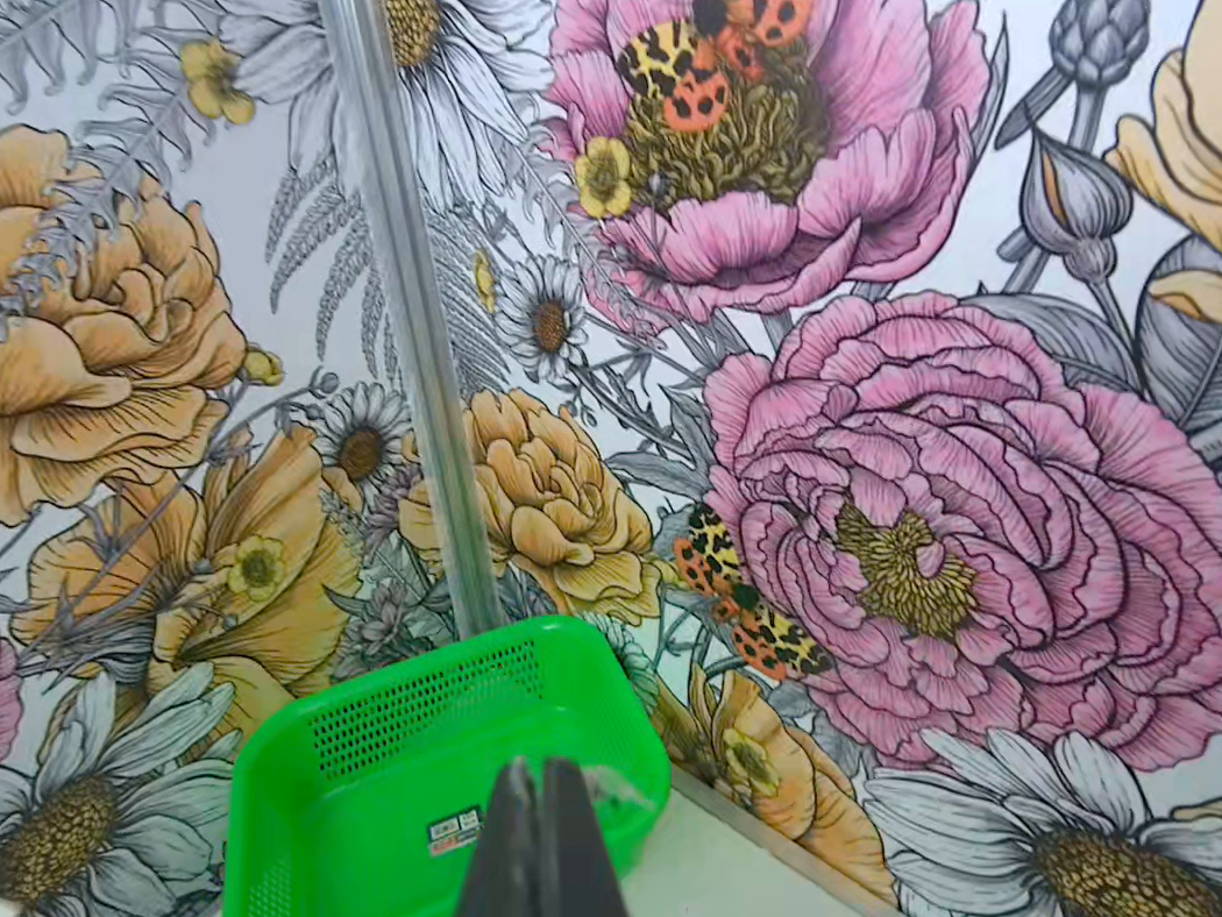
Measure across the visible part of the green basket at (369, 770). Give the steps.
True size ≈ 37.3 cm
Opposite edges: (225, 890), (645, 715)
Size in the image = √((645 − 225)² + (890 − 715)²) = 455 px
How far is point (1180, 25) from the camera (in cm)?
34.7
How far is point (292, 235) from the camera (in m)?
0.72
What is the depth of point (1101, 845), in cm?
50.5
